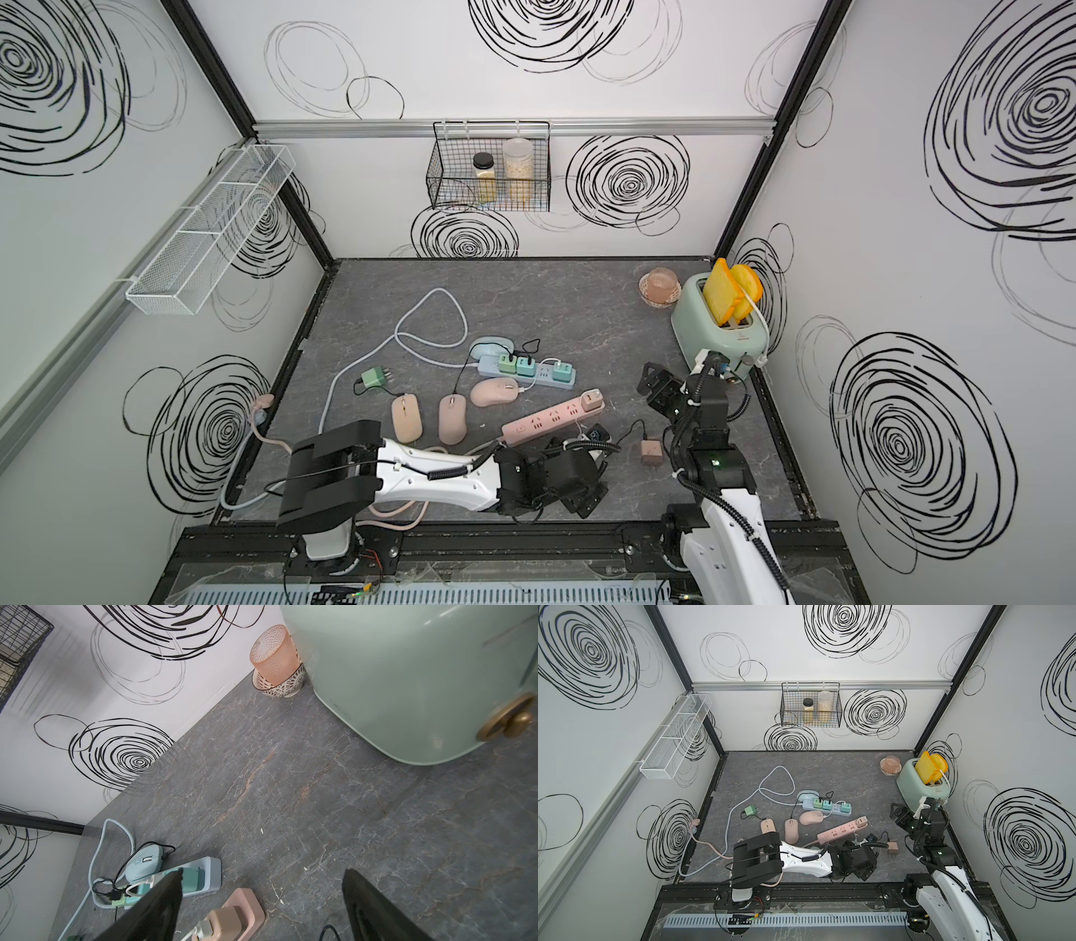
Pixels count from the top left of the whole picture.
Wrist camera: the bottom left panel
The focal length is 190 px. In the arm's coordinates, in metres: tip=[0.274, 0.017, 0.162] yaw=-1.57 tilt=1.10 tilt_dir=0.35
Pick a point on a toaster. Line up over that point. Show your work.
Toaster: pixel (408, 678)
Where the gripper would land: (344, 885)
Error right in the picture ~ 0.096 m
Error up in the picture ~ 0.110 m
Picture right, in the arm's axes = (cos(yaw), sin(yaw)) = (cos(-1.57), sin(-1.57)) = (0.001, -1.000)
Picture up, in the arm's axes = (-sin(yaw), cos(yaw)) = (1.000, 0.001)
Move = error right * picture right + error up * picture up = 0.096 * (0.001, -1.000) + 0.110 * (1.000, 0.001) = (0.110, -0.096) m
Target = tip + move = (0.274, 0.017) + (0.110, -0.096) = (0.384, -0.079) m
Length of the move = sqrt(0.110**2 + (-0.096)**2) = 0.146 m
Already lined up (within 0.02 m)? 0.146 >= 0.02, so no
